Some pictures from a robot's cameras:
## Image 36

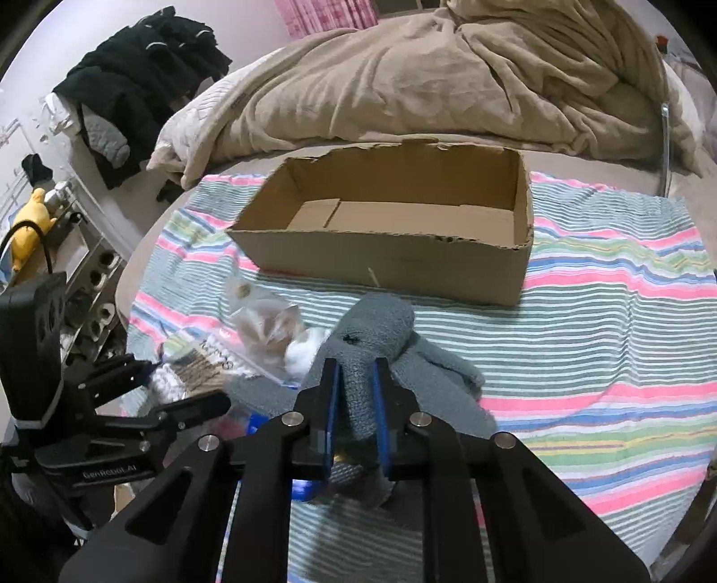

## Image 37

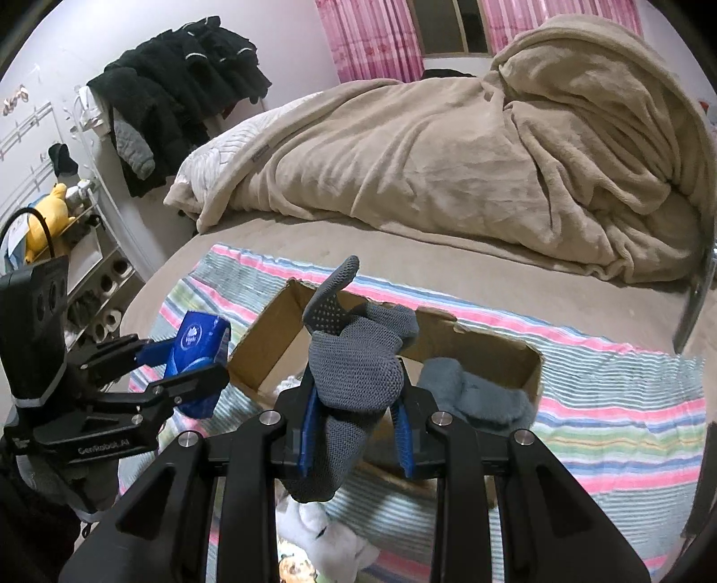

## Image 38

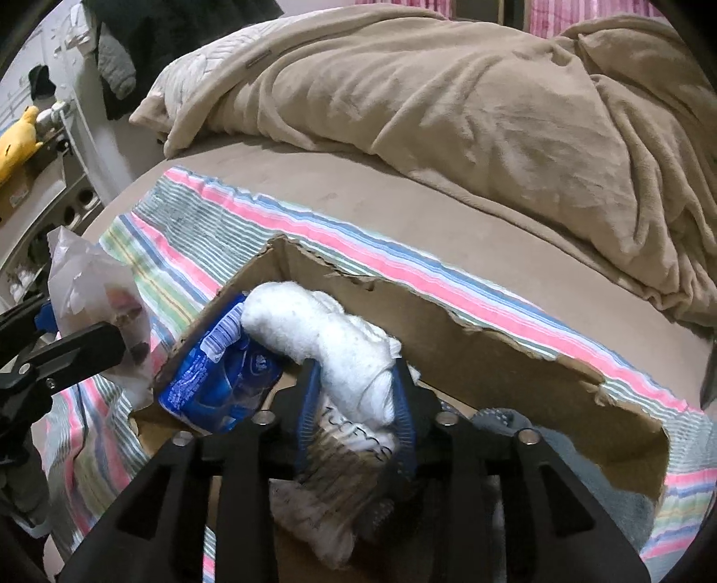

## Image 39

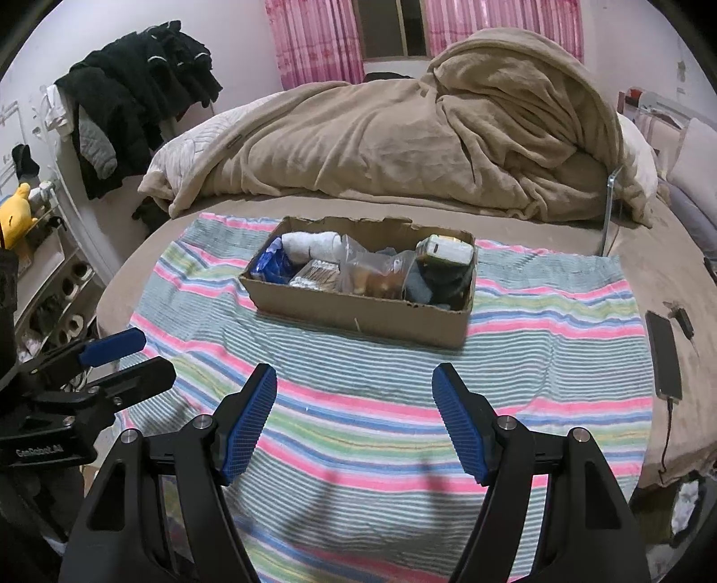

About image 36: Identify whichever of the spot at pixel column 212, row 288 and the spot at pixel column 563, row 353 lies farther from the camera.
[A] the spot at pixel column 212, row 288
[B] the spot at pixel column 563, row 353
A
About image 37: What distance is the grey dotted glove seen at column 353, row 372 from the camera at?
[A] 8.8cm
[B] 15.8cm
A
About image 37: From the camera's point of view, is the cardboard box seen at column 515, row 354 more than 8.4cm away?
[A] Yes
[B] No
A
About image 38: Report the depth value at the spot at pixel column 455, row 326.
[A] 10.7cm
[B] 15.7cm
A
